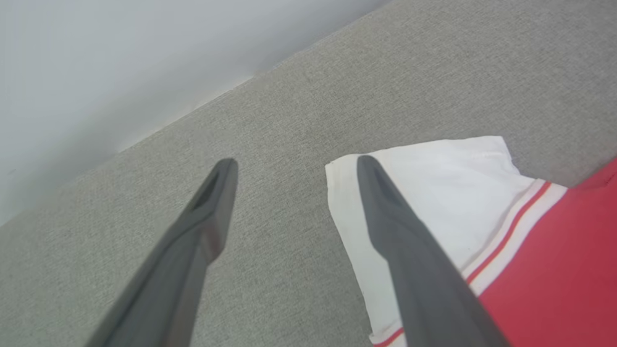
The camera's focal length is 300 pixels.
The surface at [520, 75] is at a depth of ten inches.
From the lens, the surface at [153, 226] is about ten inches away.
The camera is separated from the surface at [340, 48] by eleven inches.
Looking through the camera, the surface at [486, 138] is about nine inches away.
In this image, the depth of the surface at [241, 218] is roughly ten inches.
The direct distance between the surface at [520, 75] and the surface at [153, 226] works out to thirteen inches.
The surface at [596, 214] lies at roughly eight inches from the camera.
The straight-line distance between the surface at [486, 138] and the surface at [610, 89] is five inches.
